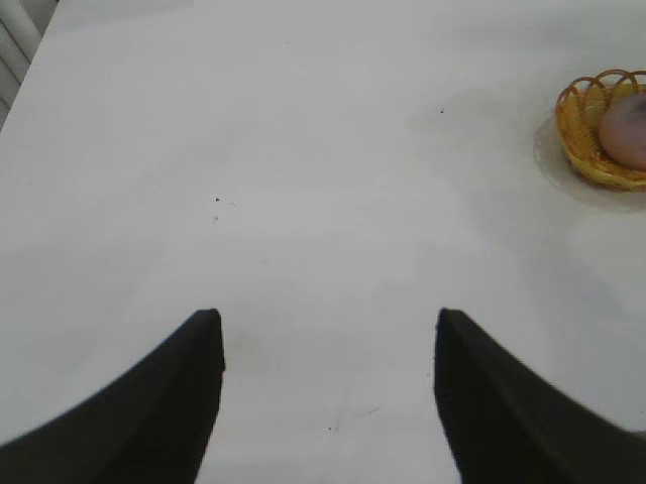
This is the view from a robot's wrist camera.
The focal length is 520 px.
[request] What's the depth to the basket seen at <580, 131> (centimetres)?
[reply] 44 cm
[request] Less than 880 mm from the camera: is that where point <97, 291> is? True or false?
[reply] true
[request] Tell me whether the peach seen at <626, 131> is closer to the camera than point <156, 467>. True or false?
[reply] false
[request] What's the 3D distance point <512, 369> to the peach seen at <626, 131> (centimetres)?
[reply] 38 cm
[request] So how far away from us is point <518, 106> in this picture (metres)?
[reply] 0.49 m
